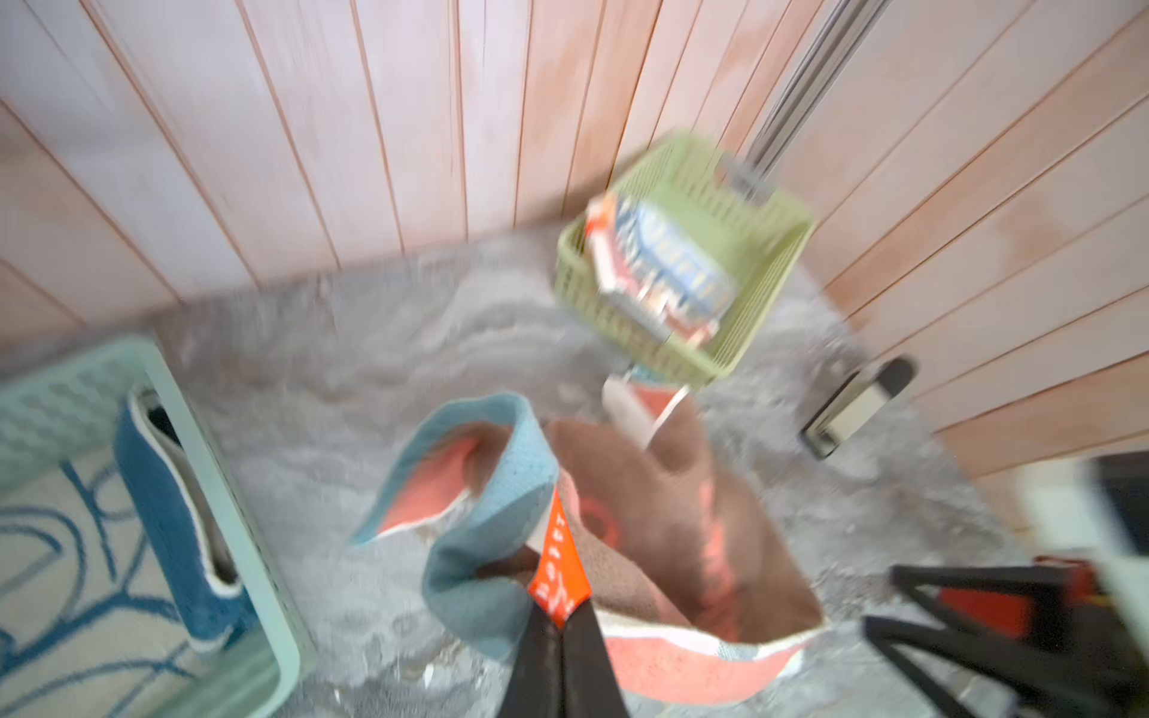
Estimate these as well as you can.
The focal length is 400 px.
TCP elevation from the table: 0.275m.
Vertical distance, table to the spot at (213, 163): 0.120m.
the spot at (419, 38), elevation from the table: 0.192m.
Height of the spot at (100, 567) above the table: 0.020m.
